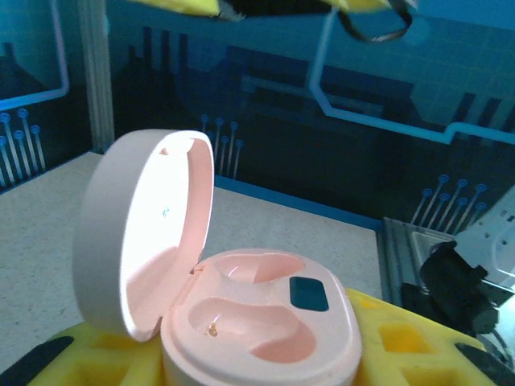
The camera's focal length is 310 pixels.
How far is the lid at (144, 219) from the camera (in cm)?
5.3
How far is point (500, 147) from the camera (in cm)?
59.2
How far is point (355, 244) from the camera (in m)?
0.615
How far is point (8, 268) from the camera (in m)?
0.437
